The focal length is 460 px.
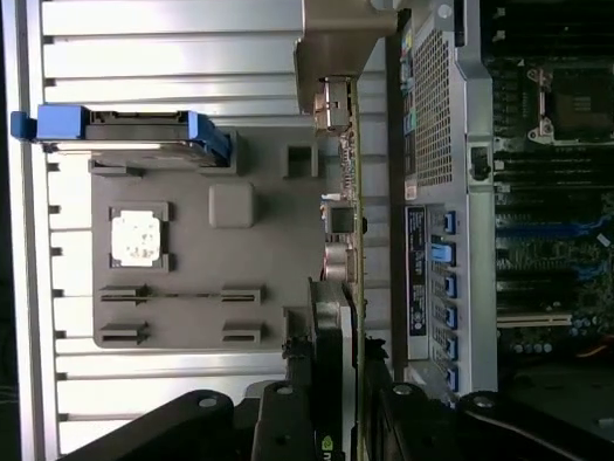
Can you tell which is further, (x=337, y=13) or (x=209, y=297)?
(x=209, y=297)

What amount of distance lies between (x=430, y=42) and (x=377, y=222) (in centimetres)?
16.9

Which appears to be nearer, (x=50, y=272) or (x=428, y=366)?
(x=428, y=366)

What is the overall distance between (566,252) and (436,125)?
20.3cm

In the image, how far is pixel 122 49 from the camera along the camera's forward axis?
16.84 inches

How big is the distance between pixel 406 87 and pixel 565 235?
7.87 inches

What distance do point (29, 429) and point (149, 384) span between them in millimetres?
123

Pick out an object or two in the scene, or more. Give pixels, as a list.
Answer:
- gpu [349,236]

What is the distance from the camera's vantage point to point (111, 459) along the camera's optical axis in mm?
79

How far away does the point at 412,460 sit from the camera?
0.262ft

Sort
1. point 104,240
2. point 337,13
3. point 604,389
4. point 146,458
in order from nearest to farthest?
point 146,458 → point 337,13 → point 604,389 → point 104,240

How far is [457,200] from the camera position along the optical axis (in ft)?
0.932

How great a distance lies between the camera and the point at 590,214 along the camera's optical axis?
0.420 m

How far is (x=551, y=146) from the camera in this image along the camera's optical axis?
416mm

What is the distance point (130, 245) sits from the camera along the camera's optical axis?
1.357ft

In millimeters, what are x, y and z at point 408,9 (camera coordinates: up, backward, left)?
(182, -373, -84)

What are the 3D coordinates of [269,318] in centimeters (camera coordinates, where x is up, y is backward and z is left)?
(-8.3, -43.5, 3.5)

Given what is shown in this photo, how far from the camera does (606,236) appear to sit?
0.422 metres
